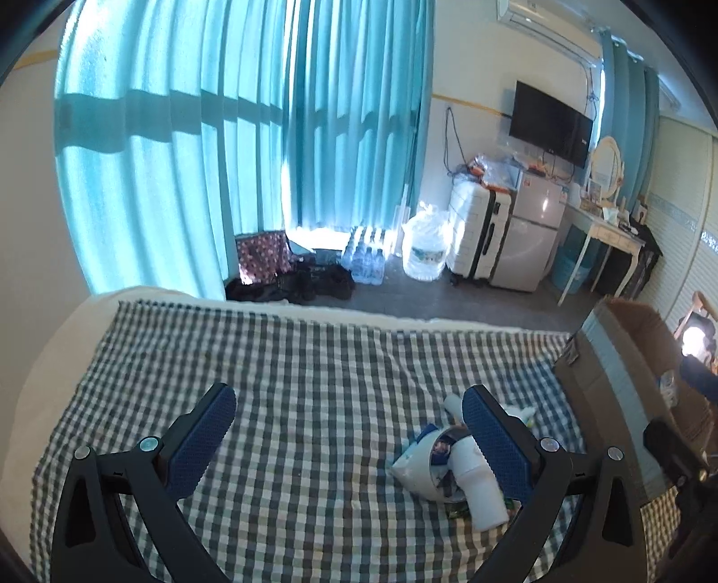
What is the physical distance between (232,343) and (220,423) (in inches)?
11.44

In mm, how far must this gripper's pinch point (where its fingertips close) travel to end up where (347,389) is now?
204

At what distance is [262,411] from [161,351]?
0.18m

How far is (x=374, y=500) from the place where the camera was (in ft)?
0.74

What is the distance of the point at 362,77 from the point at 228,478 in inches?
79.71

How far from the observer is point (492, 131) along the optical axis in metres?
1.38

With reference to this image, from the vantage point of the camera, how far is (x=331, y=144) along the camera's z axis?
1650 millimetres

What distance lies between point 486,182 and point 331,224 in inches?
45.57

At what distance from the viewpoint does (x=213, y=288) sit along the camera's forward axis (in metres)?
1.07

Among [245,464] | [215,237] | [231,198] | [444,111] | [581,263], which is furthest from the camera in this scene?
[581,263]

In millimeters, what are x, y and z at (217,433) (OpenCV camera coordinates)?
(-48, 46, 86)

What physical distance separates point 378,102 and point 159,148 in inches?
57.16

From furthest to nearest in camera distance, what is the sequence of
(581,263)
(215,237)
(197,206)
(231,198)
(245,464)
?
(581,263) → (231,198) → (215,237) → (197,206) → (245,464)

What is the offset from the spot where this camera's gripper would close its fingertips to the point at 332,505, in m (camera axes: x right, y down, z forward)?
(-0.015, 0.159, 0.091)

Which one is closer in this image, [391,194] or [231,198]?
[231,198]

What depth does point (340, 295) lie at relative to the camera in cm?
148.3

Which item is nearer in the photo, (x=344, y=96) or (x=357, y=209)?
(x=344, y=96)

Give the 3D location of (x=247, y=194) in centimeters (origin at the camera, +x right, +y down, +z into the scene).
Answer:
(-56.8, -63.8, 139.3)

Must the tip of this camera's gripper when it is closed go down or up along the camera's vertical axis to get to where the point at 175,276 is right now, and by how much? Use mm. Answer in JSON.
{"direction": "up", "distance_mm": 140}

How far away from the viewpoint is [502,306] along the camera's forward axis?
1532 millimetres

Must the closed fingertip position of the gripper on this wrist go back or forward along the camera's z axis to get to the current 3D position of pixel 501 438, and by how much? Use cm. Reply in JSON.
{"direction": "back", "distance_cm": 5.6}

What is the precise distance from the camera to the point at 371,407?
1.007 ft

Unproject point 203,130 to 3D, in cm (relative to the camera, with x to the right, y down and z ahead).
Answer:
(-54.7, -67.2, 78.6)

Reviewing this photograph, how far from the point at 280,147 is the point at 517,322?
1.85 m

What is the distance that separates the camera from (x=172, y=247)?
0.76m

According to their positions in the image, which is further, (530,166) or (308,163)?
(308,163)

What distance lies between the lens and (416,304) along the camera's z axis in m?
1.50
